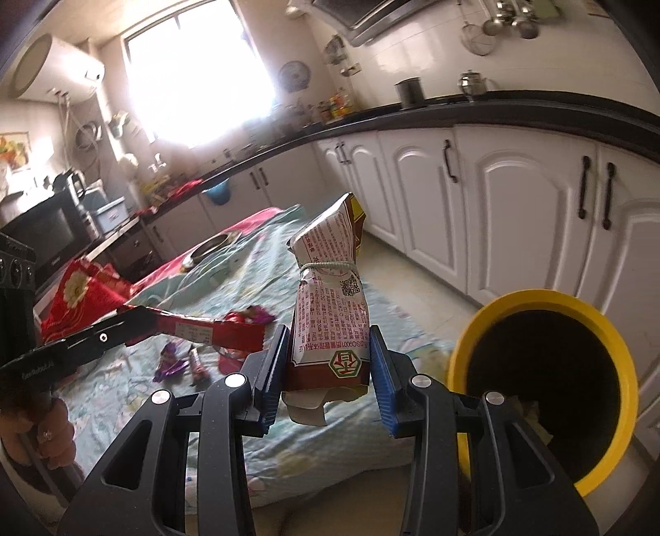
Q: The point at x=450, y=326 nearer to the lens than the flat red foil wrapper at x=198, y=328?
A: No
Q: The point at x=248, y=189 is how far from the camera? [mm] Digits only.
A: 1527
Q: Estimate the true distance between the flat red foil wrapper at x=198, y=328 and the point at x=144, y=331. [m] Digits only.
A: 0.04
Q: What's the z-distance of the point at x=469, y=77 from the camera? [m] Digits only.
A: 0.67
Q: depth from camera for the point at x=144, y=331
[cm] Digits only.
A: 13
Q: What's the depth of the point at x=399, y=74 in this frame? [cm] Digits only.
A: 115
